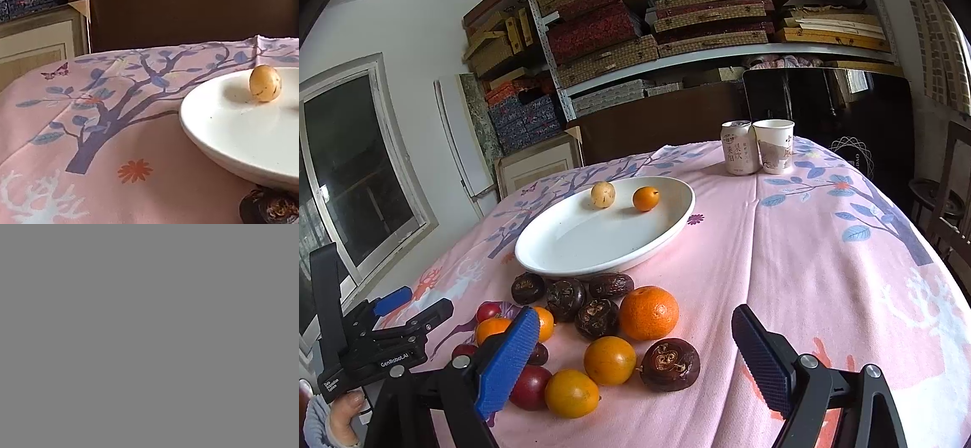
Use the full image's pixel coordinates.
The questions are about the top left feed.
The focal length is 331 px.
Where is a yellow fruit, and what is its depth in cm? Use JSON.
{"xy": [264, 82], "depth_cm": 36.6}
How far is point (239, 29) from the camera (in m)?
1.16
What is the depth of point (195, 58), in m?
0.57
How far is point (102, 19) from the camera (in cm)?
116.0
